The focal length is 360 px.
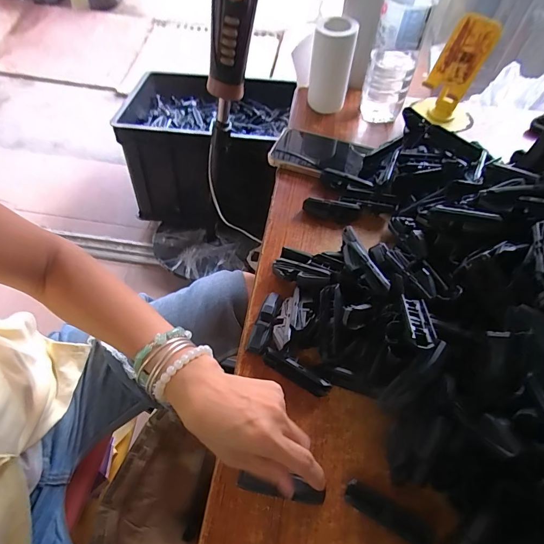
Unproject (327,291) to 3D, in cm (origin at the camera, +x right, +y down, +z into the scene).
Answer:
(5.5, 2.3, 35.9)

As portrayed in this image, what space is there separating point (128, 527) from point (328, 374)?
41.2 cm

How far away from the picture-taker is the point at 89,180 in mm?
1394

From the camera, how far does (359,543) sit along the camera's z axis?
267 millimetres

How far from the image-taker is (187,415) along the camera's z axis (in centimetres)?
26.9

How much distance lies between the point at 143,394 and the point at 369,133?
0.527 meters

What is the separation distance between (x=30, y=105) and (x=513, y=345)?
209.6 cm

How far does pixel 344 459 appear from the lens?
1.003ft

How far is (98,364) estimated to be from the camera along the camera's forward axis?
43.2cm

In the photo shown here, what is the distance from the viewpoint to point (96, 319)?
310mm

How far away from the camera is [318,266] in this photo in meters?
0.396

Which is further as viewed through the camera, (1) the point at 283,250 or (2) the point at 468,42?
(2) the point at 468,42

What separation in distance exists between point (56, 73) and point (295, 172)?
6.682 feet

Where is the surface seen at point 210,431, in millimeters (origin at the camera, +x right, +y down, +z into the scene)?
(-47, 123, 256)

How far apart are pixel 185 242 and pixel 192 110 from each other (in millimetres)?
420

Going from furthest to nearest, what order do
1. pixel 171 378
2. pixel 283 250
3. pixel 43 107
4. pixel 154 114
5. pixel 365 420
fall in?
1. pixel 43 107
2. pixel 154 114
3. pixel 283 250
4. pixel 365 420
5. pixel 171 378

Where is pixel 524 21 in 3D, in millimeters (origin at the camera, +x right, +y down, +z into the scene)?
(1032, -999, 1661)

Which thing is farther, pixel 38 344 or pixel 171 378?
pixel 38 344

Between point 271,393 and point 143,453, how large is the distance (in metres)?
0.357

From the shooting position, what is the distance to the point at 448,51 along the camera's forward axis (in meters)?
0.563

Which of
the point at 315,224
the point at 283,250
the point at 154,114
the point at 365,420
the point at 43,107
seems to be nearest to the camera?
the point at 365,420

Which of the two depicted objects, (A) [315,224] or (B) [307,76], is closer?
(A) [315,224]

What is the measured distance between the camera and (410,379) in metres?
0.289
